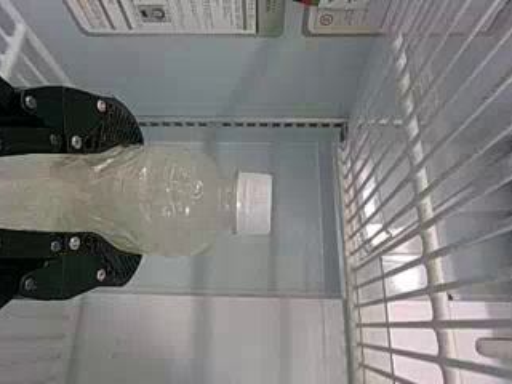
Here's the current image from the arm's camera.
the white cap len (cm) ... 3
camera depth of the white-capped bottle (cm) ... 15
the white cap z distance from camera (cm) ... 16
